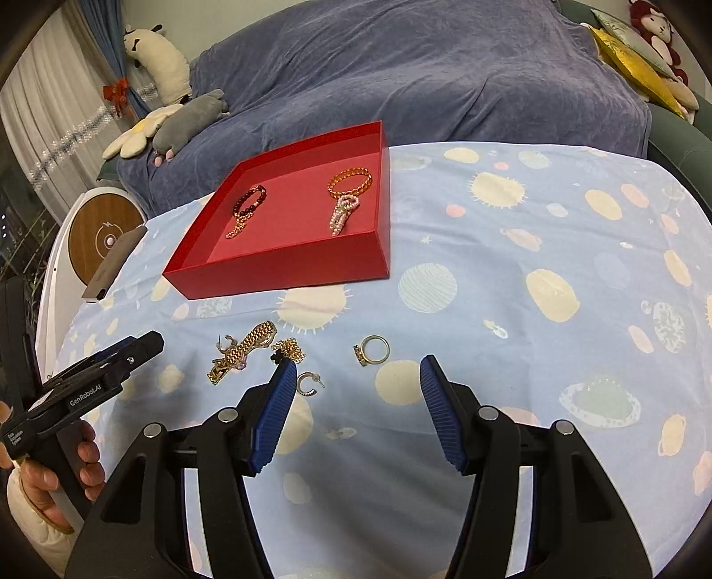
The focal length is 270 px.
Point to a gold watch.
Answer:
(242, 349)

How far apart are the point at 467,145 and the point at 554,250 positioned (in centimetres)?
21.6

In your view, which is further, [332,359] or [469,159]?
[469,159]

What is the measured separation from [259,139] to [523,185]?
825mm

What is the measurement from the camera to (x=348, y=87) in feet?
2.314

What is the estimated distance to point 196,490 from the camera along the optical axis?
14.3 cm

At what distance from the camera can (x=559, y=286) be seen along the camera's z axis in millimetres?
170

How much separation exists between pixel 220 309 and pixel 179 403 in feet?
0.347

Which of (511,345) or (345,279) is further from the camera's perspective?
(345,279)

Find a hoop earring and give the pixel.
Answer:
(307, 384)

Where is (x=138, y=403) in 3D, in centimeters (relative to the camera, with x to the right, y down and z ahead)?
(-23.7, 12.4, 20.8)

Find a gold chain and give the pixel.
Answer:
(237, 229)

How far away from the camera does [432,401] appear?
3.86 inches

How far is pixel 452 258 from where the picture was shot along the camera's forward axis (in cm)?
21.8

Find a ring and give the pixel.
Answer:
(373, 349)

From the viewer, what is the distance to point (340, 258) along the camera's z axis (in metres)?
0.206

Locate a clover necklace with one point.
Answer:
(289, 347)

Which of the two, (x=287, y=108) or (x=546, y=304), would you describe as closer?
(x=546, y=304)

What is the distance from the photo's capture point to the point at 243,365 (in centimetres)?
20.8

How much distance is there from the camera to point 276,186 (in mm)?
385

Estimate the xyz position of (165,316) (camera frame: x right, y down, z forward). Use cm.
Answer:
(-23.6, 3.3, 27.8)

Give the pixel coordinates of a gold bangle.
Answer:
(349, 182)

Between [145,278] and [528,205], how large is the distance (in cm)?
54.0
